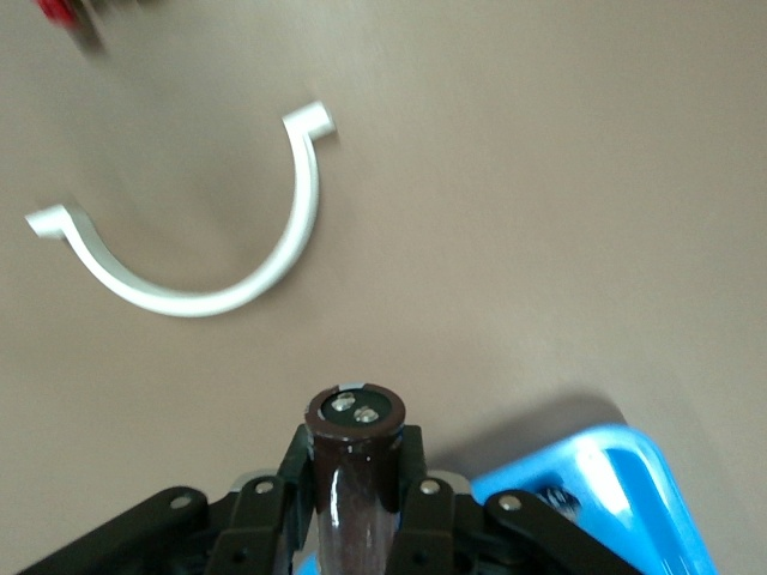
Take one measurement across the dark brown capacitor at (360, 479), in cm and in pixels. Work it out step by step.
Actual size ~ 2.3 cm
Edge pixels: (315, 479), (397, 479)
Size in the image = 397 - 315 = 82 px
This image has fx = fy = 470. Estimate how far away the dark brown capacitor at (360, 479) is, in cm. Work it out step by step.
Distance = focal length * actual size / size in the image = 470 * 2.3 / 82 = 13.2 cm
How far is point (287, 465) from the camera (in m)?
0.13
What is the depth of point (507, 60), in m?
0.28
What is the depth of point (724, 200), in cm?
29.4
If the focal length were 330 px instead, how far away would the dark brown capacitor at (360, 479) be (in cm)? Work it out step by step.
Distance = focal length * actual size / size in the image = 330 * 2.3 / 82 = 9.3 cm
